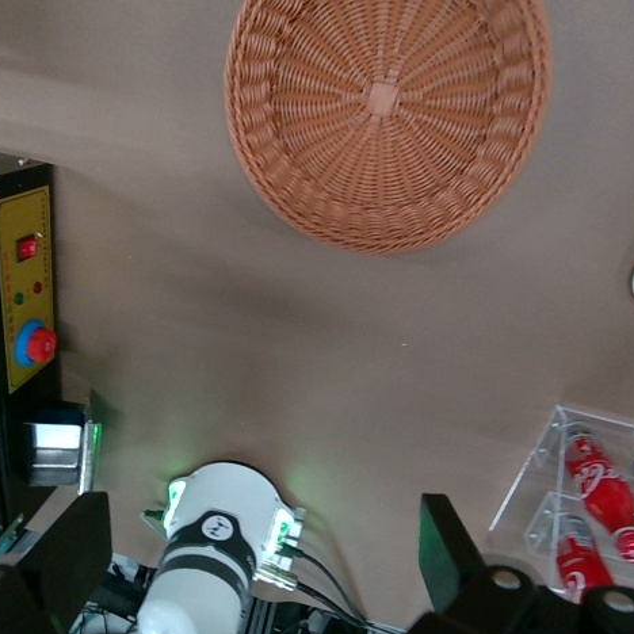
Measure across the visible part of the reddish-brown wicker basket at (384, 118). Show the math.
Real size ≈ 28.8 cm
Edges: (229, 126), (539, 126)
Apparent size = 539 - 229 = 310 px
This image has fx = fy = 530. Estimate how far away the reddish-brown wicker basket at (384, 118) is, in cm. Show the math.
Distance from the camera = focal length · real size / apparent size = 530 · 28.8 / 310 = 49.2 cm
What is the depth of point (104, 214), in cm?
62.3
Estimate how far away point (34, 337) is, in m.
0.62
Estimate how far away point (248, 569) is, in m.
0.64
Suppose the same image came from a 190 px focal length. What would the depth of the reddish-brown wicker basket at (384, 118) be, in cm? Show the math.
Distance from the camera = focal length · real size / apparent size = 190 · 28.8 / 310 = 17.7 cm
